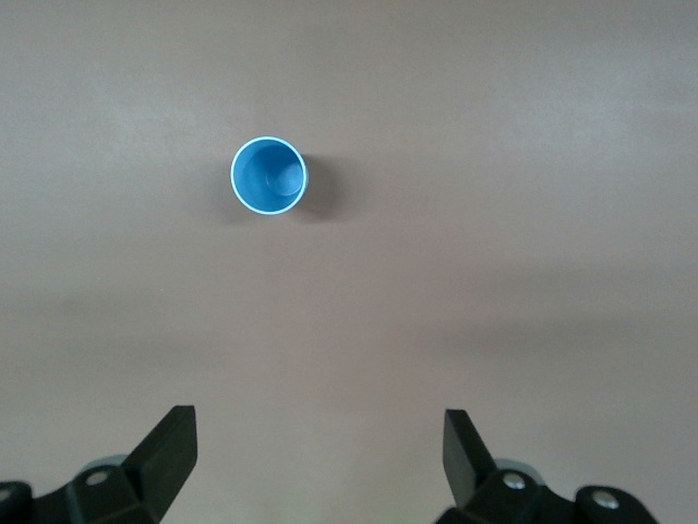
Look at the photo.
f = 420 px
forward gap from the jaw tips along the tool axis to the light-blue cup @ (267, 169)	37.7 cm
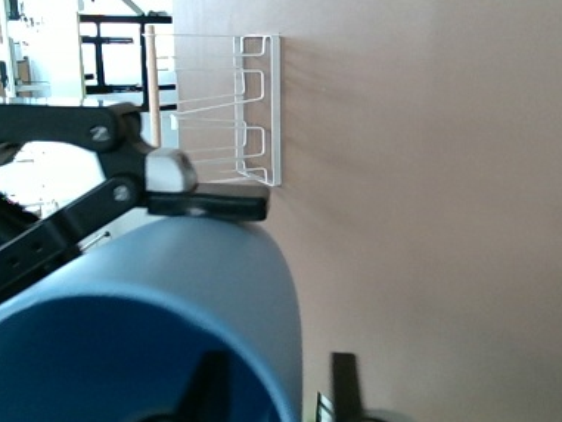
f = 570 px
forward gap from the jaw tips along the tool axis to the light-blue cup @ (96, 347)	1.8 cm
